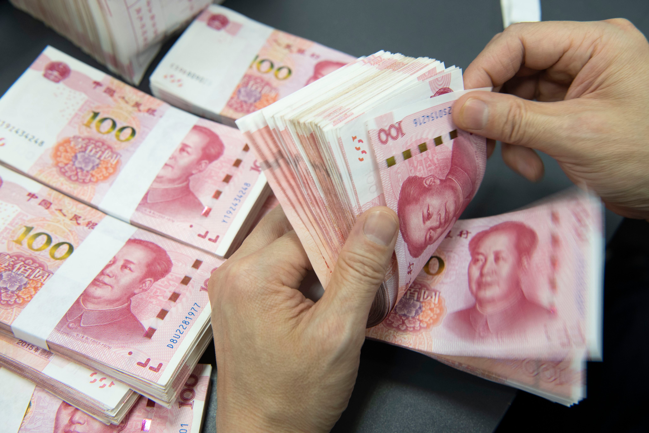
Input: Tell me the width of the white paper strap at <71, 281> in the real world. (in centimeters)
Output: 1.7 centimeters
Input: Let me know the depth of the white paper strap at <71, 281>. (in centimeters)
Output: 24.4 centimeters
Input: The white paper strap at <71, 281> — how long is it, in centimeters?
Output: 7.8 centimeters
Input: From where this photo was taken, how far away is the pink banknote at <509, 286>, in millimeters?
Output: 227 millimeters
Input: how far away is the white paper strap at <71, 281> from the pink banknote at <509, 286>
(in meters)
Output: 0.216 meters
